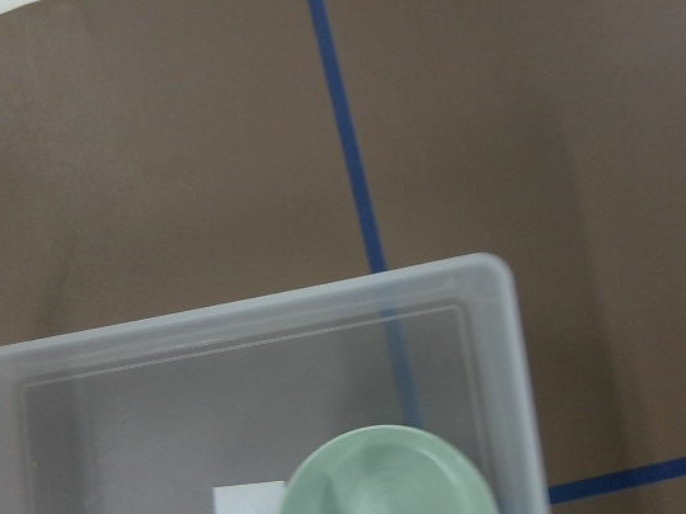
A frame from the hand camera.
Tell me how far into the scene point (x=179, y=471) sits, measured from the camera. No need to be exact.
Point (x=179, y=471) is at a depth of 38 centimeters.

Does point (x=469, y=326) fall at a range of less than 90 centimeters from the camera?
Yes.

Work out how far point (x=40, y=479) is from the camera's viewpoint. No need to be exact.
Point (x=40, y=479) appears at a camera distance of 39 centimeters.

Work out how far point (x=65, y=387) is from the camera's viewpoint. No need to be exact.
In this image, the depth of point (x=65, y=387) is roughly 40 centimeters.

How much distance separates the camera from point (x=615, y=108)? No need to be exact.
The range from the camera to point (x=615, y=108) is 40 centimeters.

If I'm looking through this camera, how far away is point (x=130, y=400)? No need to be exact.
From where the picture was taken, point (x=130, y=400) is about 39 centimeters away.

